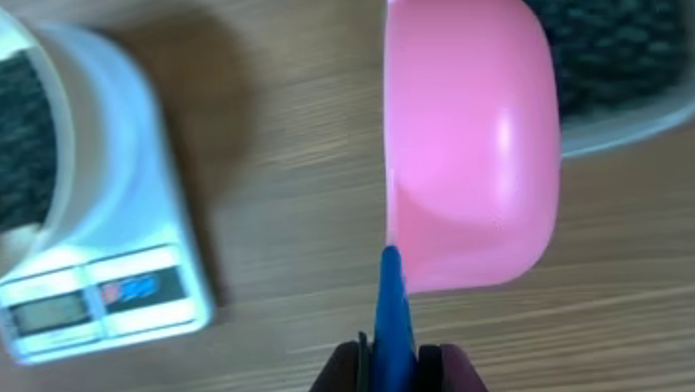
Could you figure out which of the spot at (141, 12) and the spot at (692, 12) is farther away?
spot at (141, 12)
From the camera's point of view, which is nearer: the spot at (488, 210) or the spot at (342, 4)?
spot at (488, 210)
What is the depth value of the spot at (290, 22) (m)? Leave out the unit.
0.399
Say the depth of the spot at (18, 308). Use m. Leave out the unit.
0.456
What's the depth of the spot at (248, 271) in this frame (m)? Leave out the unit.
0.430
